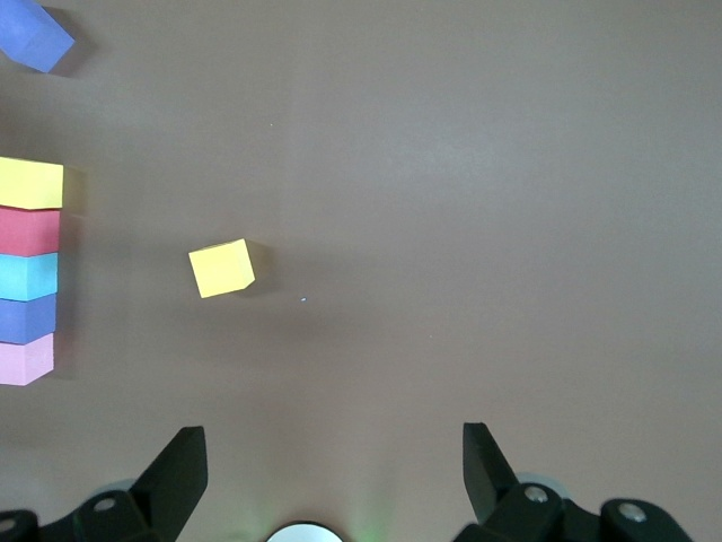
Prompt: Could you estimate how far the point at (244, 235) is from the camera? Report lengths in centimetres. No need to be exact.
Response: 62

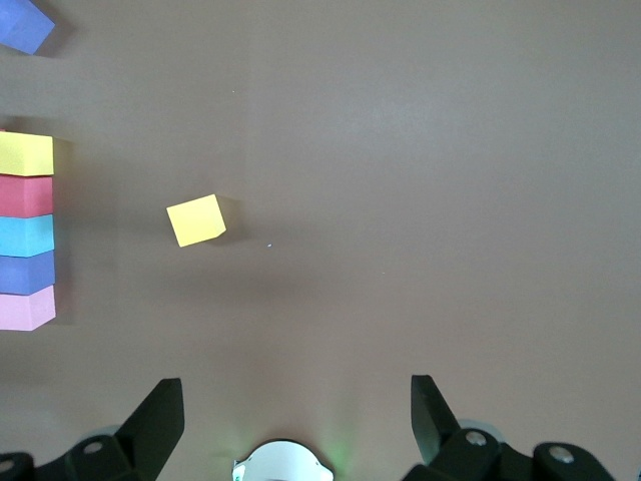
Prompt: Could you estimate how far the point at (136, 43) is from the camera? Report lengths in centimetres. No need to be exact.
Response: 58

